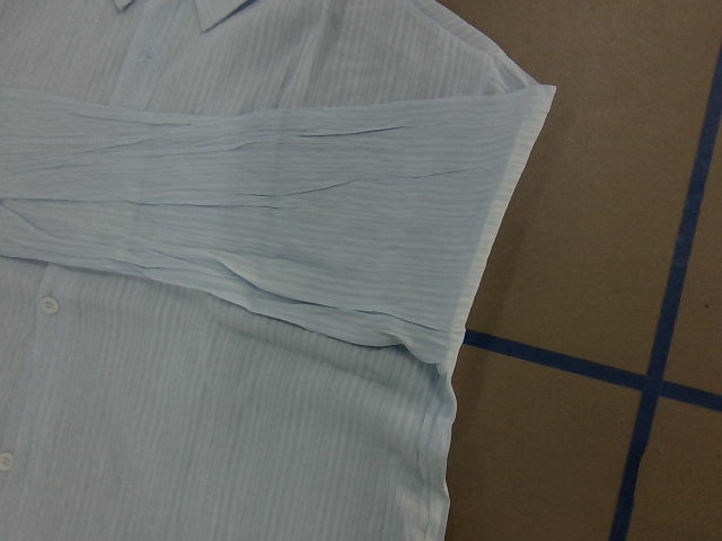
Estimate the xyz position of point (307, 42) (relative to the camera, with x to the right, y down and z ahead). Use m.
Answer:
(-0.038, -0.158, 0.363)

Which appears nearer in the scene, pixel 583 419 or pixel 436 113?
pixel 583 419

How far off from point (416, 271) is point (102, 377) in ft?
0.725

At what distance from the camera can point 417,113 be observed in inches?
13.81

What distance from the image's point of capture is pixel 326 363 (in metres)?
0.338

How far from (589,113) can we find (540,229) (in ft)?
0.277

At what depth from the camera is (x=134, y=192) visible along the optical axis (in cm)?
35.9

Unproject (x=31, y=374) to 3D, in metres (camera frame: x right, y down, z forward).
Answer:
(-0.225, 0.072, 0.353)

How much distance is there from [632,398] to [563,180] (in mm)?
144

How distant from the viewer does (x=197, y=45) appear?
369 mm

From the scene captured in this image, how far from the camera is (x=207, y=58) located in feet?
1.207

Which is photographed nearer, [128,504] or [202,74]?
[128,504]

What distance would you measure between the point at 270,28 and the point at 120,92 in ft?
0.381

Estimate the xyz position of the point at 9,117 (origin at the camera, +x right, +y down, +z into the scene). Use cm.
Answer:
(-25.3, -10.9, 37.3)

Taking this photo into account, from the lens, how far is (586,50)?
0.349 meters

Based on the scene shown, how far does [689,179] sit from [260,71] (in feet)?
0.967

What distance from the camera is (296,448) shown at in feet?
1.100

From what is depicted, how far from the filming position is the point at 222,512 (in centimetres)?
33.3

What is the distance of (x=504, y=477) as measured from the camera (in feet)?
1.069

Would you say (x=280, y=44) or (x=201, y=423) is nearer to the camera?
(x=201, y=423)

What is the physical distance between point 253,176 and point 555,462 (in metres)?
0.270
